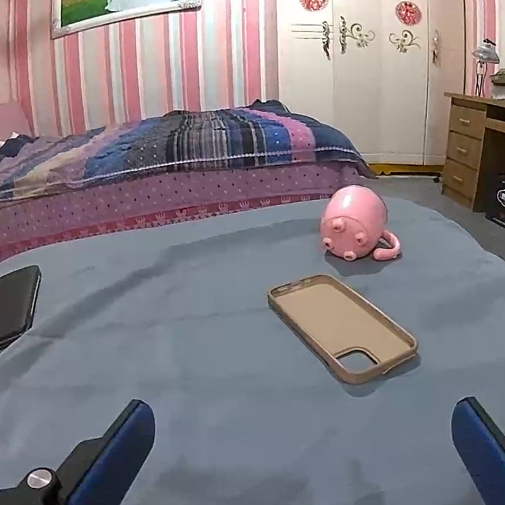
Which side of the photo, bottom or top, should a crop start from so that the black phone @ (6, 310) disappears before the pink pig-shaped mug @ (356, 224)? Answer: bottom
In this photo, which edge of the pink pig-shaped mug @ (356, 224) faces toward the black phone @ (6, 310): left or right? Answer: left
To move the view from the pink pig-shaped mug @ (356, 224) over to the black phone @ (6, 310), should the camera pan right or left? Answer: left
